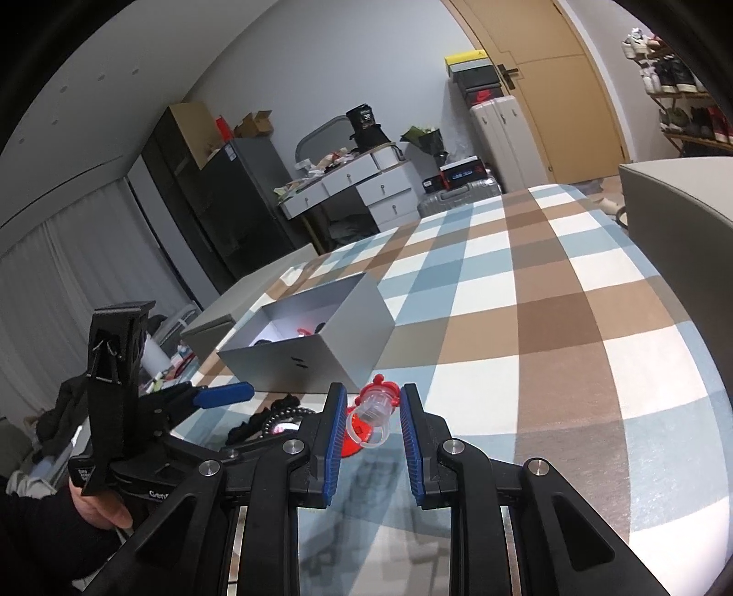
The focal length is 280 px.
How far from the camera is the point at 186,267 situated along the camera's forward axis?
104.71 inches

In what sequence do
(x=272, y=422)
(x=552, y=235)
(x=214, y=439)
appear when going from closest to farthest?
(x=272, y=422), (x=214, y=439), (x=552, y=235)

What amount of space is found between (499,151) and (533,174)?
0.780 feet

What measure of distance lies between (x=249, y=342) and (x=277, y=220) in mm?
1920

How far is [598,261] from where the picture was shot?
0.673 feet

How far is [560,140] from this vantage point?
4.676ft

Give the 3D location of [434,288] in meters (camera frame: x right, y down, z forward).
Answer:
(0.069, -0.034, 0.318)

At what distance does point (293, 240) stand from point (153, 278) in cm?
212.9

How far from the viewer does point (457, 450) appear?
74mm

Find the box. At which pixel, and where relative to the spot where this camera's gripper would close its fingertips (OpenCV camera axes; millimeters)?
(316, 349), offset (-44, -13, 80)

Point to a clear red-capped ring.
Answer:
(374,406)

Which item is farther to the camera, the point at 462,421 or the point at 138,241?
the point at 138,241

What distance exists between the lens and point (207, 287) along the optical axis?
2759 millimetres

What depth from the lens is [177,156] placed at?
6.114 feet

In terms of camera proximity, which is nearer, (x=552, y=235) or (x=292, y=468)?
(x=292, y=468)

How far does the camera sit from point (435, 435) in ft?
0.28

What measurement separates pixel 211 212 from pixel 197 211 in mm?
267

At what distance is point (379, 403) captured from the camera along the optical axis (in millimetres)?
123

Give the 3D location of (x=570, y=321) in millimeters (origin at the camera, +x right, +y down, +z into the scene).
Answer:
(146, 2, 174)
